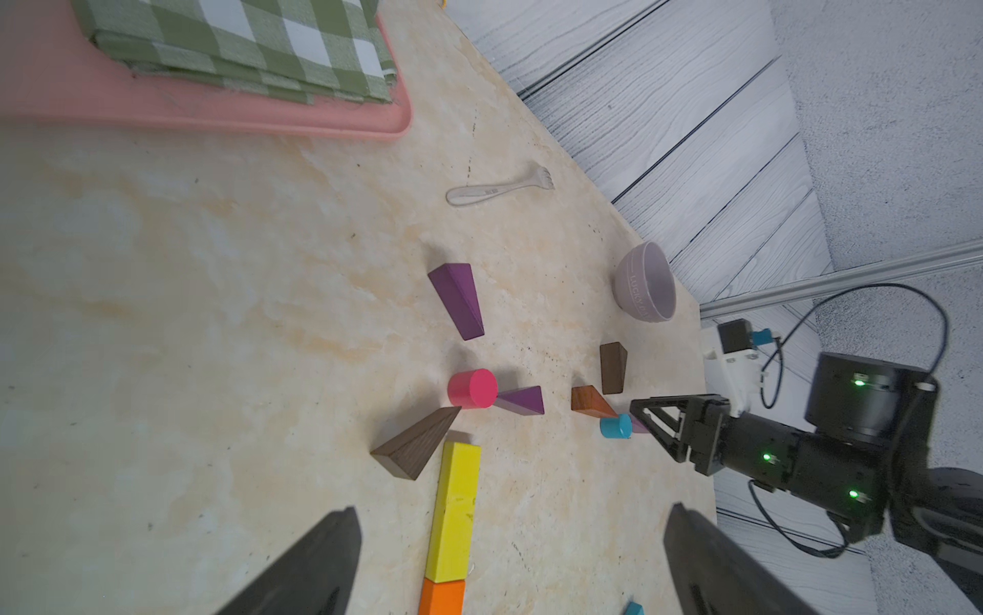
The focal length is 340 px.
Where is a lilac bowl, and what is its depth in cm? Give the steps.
Position in the image: (644, 282)
Edges: (641, 244), (645, 321)
Apparent span = √((645 - 641)² + (321 - 244)²) = 77 px
Physical span ≈ 10.4 cm
Distance from the camera = focal length · physical span / apparent span = 340 · 10.4 / 77 = 45.9 cm
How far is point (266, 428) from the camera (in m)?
0.198
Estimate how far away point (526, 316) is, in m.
0.379
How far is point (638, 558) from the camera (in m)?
0.447
